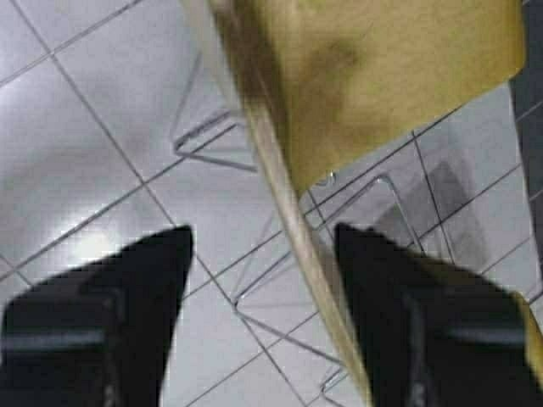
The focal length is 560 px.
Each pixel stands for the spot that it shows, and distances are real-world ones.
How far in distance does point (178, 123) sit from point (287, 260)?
39.1 cm

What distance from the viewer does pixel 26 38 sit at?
0.87 meters

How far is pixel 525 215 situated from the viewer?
1448 mm

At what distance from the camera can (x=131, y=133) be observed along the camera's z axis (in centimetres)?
99.1

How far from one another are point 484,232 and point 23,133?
1077mm

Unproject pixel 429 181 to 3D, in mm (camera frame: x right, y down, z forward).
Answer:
(357, -83, 1256)

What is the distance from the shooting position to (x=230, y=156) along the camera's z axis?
107.5cm

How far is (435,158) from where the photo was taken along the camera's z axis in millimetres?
1232

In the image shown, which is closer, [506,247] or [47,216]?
[47,216]

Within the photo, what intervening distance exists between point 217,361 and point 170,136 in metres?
0.52

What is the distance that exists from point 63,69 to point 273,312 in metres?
0.66

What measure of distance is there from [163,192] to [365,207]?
436 millimetres

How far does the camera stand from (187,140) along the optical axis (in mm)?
1027

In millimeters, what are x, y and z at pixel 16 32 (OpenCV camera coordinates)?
(-385, -282, 858)

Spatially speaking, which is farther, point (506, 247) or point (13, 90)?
point (506, 247)

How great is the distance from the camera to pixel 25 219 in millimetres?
973

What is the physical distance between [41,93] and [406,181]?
748mm

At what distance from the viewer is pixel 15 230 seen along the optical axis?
3.190 ft

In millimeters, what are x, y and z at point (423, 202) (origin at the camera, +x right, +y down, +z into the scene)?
(349, -36, 1277)

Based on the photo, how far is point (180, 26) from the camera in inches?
36.64

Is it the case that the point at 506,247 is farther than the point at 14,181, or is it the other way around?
the point at 506,247
